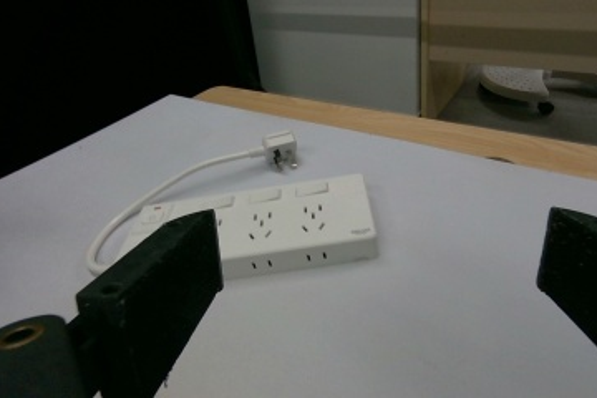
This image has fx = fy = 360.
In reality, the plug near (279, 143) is 0.036 m wide.
